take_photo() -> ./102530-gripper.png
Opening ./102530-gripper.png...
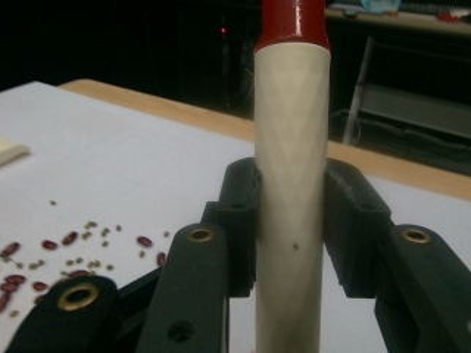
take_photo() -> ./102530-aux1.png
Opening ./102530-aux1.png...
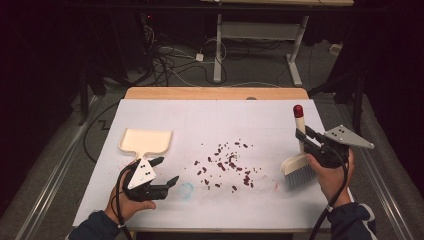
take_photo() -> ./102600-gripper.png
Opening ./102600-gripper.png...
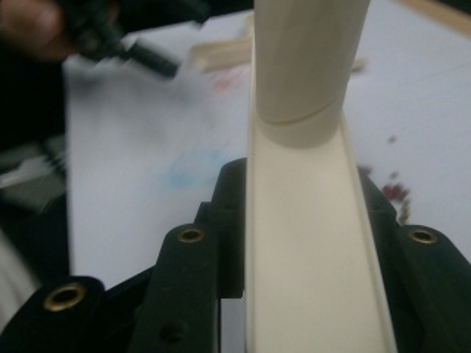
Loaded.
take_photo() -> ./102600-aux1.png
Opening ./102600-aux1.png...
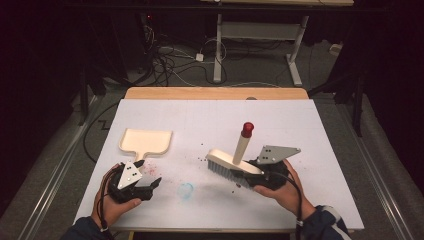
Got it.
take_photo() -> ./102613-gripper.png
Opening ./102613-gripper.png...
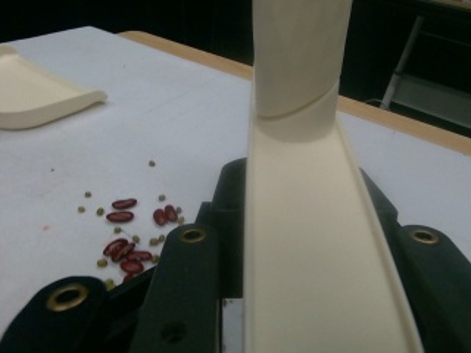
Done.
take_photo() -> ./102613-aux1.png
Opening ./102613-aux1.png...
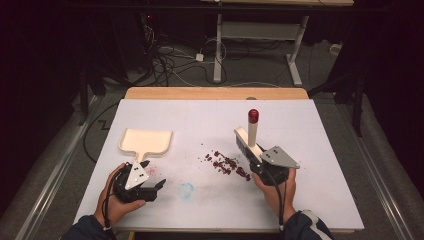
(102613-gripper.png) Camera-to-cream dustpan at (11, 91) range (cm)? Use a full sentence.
The cream dustpan at (11, 91) appears at a camera distance of 35.3 cm.
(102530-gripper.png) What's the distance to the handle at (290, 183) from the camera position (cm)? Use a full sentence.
Looking through the camera, the handle at (290, 183) is about 9.0 cm away.
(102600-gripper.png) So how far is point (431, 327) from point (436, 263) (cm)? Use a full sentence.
The distance separating point (431, 327) and point (436, 263) is roughly 1.4 cm.
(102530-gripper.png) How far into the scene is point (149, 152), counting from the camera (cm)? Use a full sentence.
From where the picture was taken, point (149, 152) is about 43.8 cm away.
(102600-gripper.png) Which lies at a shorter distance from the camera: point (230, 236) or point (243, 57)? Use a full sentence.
Of point (230, 236) and point (243, 57), the one in front from the camera's view is point (230, 236).
